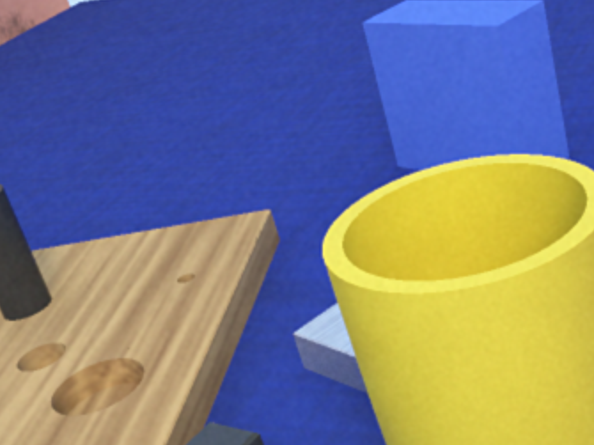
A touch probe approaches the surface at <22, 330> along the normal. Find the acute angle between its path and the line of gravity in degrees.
0°
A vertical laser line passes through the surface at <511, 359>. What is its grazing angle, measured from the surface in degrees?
2°
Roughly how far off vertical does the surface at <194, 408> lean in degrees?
1°
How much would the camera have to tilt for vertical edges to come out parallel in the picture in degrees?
23°
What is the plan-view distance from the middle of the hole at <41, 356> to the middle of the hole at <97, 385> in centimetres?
3 centimeters
